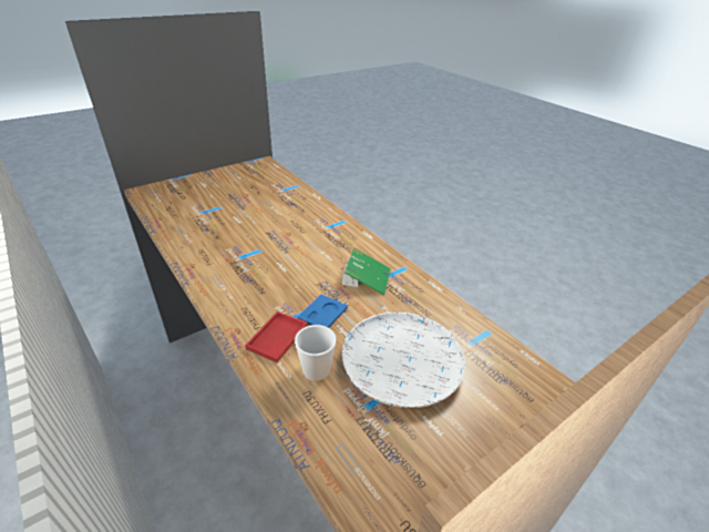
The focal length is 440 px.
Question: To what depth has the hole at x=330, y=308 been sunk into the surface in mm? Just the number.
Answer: 6

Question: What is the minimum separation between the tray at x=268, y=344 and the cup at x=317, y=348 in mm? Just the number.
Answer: 50

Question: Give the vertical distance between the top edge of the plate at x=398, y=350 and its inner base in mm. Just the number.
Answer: 18

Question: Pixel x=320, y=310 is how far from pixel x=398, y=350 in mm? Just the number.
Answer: 206

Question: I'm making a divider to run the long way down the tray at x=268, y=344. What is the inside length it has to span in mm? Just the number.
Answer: 109

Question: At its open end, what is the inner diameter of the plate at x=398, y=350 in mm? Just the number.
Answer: 245

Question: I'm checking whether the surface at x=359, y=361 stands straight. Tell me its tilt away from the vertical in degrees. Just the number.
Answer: 89

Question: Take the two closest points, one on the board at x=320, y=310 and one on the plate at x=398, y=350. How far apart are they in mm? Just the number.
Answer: 58

